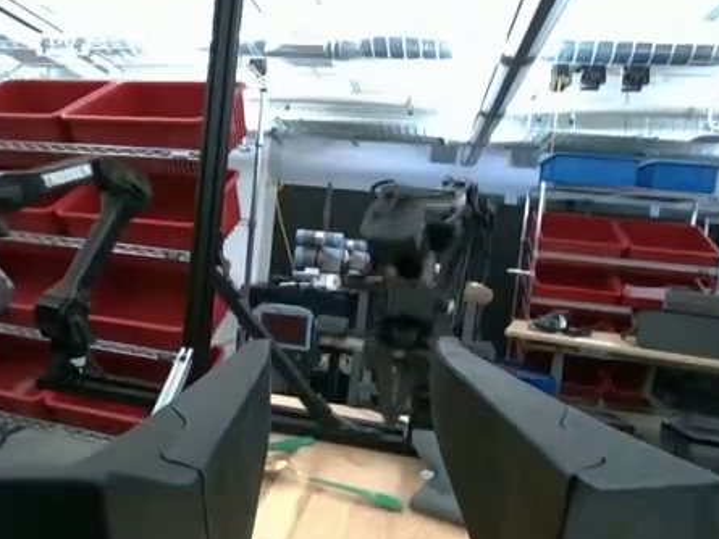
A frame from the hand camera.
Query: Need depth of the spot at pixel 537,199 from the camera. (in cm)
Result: 386.3 cm
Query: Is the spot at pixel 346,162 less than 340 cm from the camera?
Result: No
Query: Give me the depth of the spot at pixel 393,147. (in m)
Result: 4.308 m
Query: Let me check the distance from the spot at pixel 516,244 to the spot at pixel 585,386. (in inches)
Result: 42.9 in
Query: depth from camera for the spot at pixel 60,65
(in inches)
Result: 140.6 in
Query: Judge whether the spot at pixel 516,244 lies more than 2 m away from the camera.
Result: Yes
